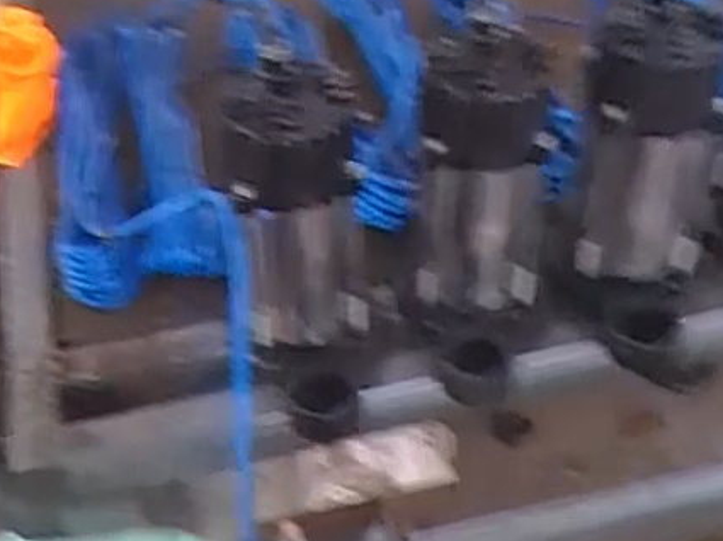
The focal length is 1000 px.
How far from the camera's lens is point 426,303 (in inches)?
30.33

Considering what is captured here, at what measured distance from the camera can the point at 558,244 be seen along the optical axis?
81.0cm

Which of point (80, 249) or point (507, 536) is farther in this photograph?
point (80, 249)

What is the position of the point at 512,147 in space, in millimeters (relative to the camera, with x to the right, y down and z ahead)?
(98, -81, 667)

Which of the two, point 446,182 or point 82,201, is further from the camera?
point 82,201

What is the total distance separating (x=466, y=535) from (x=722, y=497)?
0.609 feet

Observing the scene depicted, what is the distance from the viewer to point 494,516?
0.697m

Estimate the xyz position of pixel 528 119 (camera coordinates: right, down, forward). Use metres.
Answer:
(0.104, -0.095, 0.645)

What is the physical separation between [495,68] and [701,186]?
188 millimetres

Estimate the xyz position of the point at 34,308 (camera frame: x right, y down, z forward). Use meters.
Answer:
(-0.271, 0.032, 0.813)

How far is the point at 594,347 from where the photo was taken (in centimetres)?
79.0

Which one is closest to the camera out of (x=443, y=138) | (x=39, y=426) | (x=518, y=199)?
(x=443, y=138)

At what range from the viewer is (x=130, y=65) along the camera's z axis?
41.87 inches

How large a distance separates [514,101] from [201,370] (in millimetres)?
328

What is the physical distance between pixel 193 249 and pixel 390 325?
0.580 ft

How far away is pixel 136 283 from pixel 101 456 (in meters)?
0.161

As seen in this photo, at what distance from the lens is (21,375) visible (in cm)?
77.6

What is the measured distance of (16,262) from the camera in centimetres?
83.5

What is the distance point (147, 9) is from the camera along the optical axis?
103.0 cm

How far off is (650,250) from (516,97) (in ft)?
0.696

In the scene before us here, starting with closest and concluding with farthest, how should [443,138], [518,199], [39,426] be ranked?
[443,138]
[39,426]
[518,199]

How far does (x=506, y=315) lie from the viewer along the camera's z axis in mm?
797
